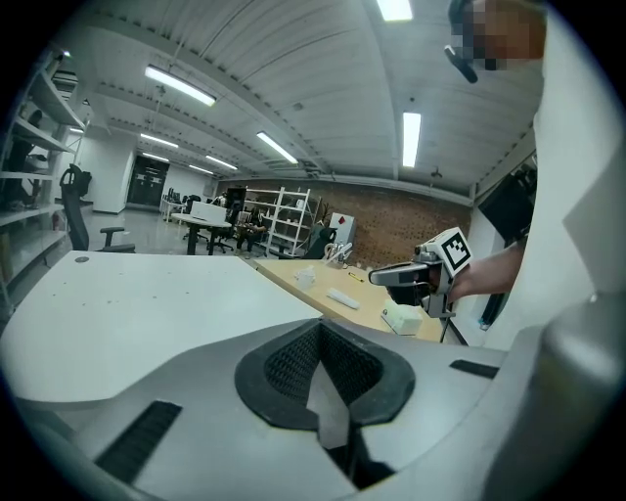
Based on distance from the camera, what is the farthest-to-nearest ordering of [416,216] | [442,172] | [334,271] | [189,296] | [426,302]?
[416,216] → [442,172] → [334,271] → [189,296] → [426,302]

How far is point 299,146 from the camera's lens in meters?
2.86

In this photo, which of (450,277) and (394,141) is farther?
(394,141)

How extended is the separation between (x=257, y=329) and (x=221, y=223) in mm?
2124

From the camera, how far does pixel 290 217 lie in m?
4.36

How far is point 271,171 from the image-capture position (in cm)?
465.8

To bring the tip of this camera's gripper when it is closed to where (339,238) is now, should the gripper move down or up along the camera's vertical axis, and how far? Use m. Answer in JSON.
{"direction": "up", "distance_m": 0.302}

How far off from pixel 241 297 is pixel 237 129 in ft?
13.49

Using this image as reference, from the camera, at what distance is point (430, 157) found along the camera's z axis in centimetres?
204.2

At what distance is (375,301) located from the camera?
678 millimetres

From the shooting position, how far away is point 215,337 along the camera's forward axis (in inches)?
9.53

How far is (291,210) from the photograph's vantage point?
14.212 ft

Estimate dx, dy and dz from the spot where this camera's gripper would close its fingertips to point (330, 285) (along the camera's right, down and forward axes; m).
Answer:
(0.064, 0.135, 0.655)

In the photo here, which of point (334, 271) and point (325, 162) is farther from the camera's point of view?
point (325, 162)

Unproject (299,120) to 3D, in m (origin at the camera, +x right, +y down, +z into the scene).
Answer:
(-0.303, -2.345, 2.199)

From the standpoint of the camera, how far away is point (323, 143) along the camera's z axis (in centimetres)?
282.5

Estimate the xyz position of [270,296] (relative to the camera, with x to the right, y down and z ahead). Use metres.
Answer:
(-0.156, 0.158, 0.479)

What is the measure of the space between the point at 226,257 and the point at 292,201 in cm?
392.9

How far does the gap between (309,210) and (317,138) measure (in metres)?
1.89

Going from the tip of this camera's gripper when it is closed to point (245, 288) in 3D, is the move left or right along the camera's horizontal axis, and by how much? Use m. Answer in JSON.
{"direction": "left", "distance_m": 0.255}

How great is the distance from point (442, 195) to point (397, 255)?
1743 millimetres

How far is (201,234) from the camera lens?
3.67 metres

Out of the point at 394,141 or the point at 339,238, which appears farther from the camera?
the point at 339,238

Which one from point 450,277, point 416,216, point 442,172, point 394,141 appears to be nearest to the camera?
point 450,277

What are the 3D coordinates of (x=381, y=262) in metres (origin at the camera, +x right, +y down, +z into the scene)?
(1.568, 0.320, 3.381)

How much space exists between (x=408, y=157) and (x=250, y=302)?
9.015ft

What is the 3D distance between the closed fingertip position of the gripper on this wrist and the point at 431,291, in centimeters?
22.8
